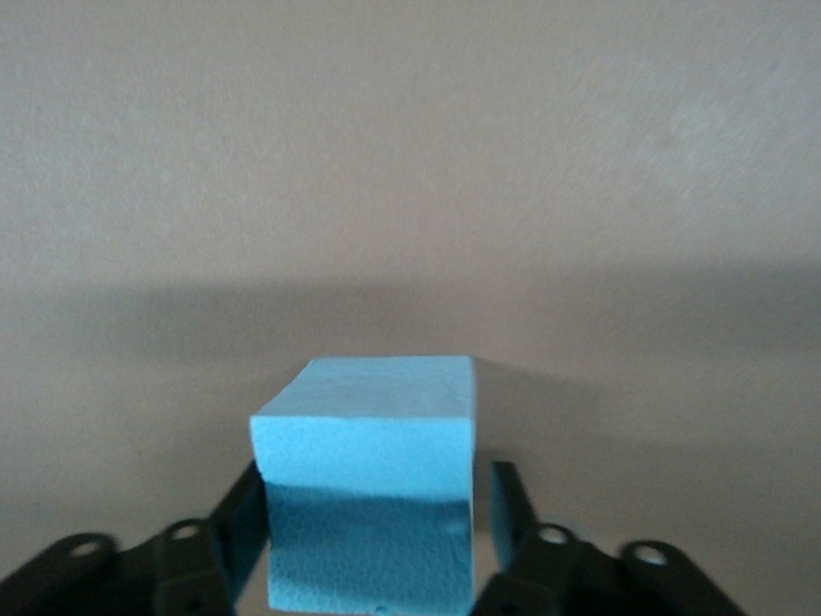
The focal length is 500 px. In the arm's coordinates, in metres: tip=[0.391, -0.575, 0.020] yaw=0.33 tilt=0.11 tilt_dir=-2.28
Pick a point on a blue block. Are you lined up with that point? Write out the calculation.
Blue block: at (364, 443)
Spot straight below the gripper: (383, 501)
Gap right in the image ~ 0.000 m
Gap up in the image ~ 0.032 m
Image right, in the arm's axes = (cos(yaw), sin(yaw)) = (cos(0.33), sin(0.33)) = (0.946, 0.324)
Image up, in the arm's axes = (-sin(yaw), cos(yaw)) = (-0.324, 0.946)
Move = gap right * image right + gap up * image up = 0.000 * (0.946, 0.324) + 0.032 * (-0.324, 0.946) = (-0.010, 0.030) m
New position = tip + move = (0.391, -0.575) + (-0.010, 0.030) = (0.381, -0.545) m
Distance to move = sqrt((-0.010)**2 + 0.030**2) = 0.032 m
Lined up (within 0.02 m)? 0.032 >= 0.02, so no
